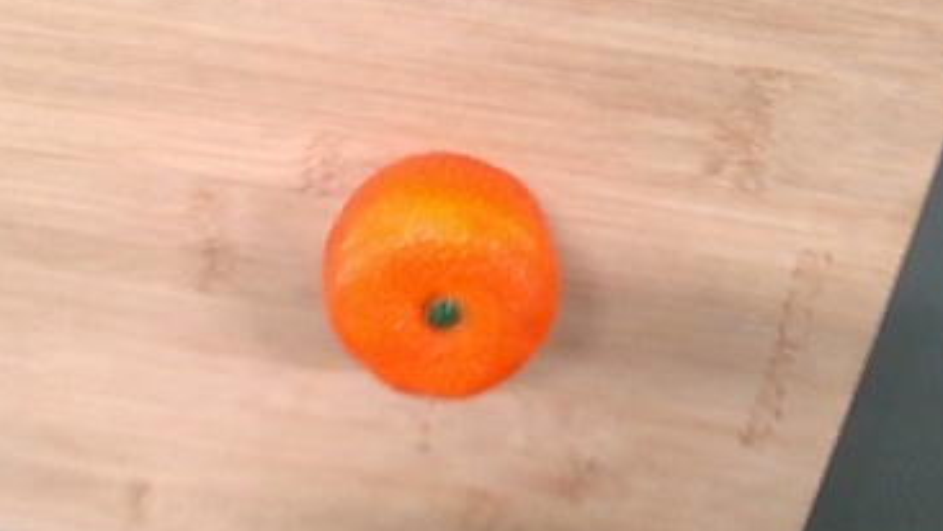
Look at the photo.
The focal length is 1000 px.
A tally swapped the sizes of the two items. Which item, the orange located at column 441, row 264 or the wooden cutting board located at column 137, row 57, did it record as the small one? The wooden cutting board.
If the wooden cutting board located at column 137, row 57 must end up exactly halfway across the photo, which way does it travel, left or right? Right.
